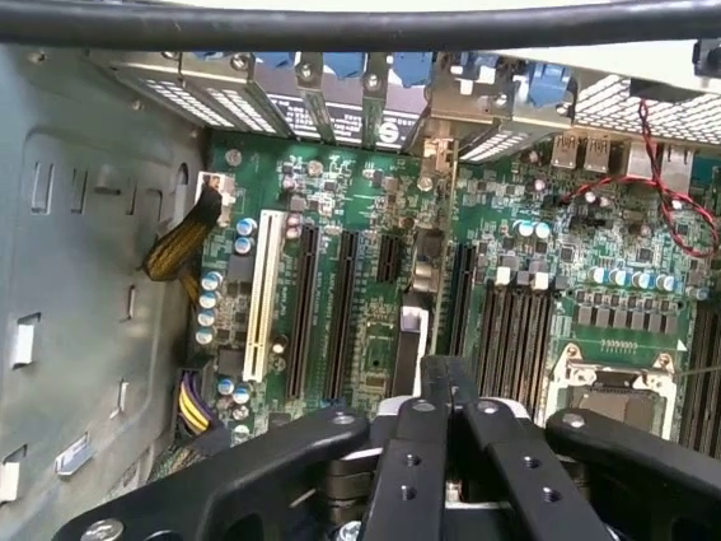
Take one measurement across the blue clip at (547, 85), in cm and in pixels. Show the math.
Physical span ≈ 1.1 cm
Edges: (529, 84), (566, 88)
Apparent span = sqrt((566 - 529)^2 + (88 - 84)^2) = 37 px
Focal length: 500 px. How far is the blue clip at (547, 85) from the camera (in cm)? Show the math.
Distance = focal length * physical span / apparent span = 500 * 1.1 / 37 = 14.9 cm
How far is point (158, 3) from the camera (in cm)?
11.0
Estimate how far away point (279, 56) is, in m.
0.14
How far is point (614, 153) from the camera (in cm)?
26.4
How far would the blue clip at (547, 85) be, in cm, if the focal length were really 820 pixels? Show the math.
Distance = focal length * physical span / apparent span = 820 * 1.1 / 37 = 24.4 cm
